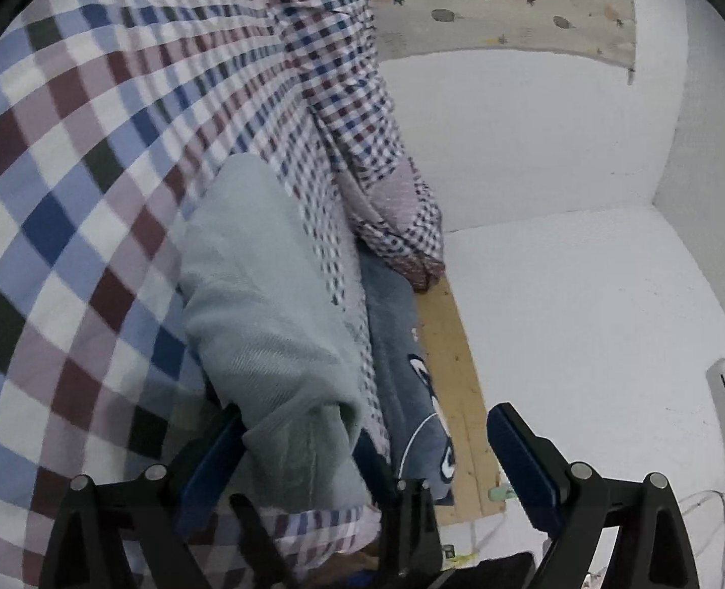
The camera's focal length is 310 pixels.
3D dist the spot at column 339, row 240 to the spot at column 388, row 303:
426 millimeters
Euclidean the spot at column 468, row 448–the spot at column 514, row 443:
1139 millimeters
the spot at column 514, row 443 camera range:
83 millimeters
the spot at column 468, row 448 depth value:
1026 millimeters
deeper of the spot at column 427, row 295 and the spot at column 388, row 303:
the spot at column 427, row 295
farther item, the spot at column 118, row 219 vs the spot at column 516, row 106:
the spot at column 516, row 106
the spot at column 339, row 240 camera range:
808 millimeters
